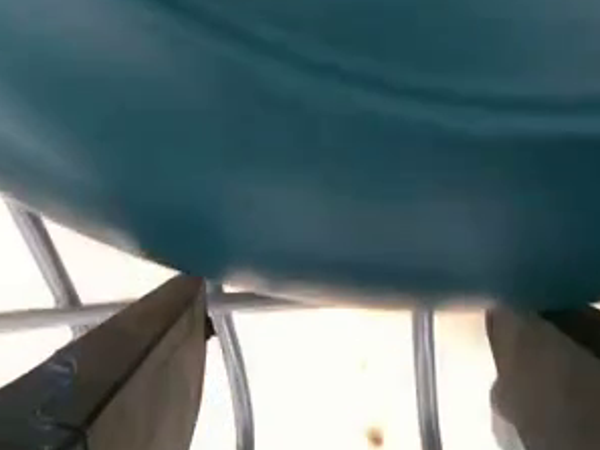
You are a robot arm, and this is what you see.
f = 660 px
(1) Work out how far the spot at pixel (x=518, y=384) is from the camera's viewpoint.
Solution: 9.9 cm
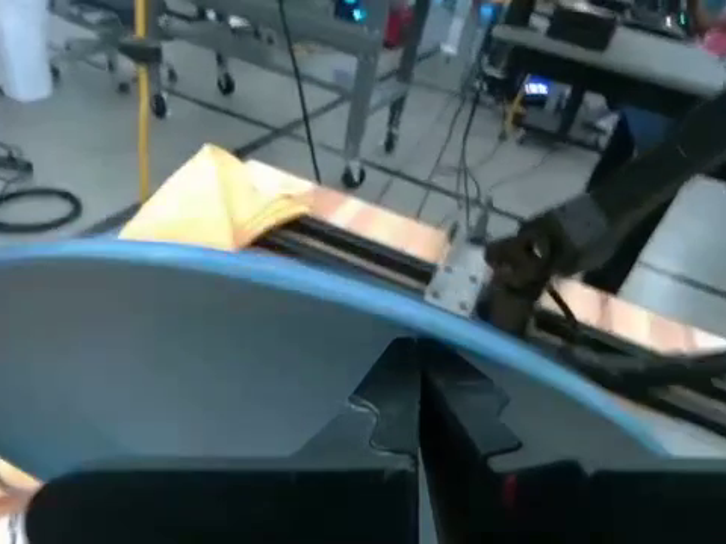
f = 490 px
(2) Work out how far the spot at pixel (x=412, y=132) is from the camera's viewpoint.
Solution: 298.6 cm
